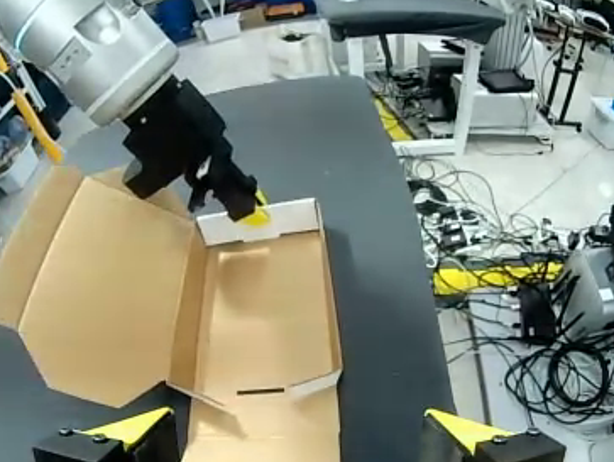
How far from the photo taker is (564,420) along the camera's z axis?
706 millimetres

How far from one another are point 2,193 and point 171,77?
10.682 feet

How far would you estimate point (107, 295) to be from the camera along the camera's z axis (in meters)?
0.278

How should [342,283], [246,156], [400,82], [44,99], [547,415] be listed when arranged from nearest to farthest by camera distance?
[342,283] < [246,156] < [547,415] < [400,82] < [44,99]

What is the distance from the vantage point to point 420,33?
1137mm

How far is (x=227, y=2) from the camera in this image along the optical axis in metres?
3.649

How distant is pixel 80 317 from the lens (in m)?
0.251

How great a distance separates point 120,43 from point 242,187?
185 millimetres

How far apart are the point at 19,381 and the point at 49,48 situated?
398mm

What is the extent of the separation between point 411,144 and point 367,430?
1.599m

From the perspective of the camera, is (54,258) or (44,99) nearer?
(54,258)

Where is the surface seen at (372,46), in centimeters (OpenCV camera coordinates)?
(44.1, -126.6, 217.4)

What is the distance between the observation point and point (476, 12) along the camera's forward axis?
3.546 ft

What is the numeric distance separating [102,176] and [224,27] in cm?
401.2

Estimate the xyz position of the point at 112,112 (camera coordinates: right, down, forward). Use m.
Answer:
(-0.151, -0.099, 0.242)

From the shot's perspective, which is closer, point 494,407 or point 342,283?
point 342,283

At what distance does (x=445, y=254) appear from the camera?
124.0 centimetres

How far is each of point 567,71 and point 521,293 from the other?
1.491 meters

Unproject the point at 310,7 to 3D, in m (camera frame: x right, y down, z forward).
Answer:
(0.050, -2.651, 3.619)

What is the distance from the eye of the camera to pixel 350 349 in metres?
0.311

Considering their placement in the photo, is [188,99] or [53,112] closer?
[188,99]

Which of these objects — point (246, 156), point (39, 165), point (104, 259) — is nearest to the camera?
point (104, 259)

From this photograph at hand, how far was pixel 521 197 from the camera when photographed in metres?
1.465
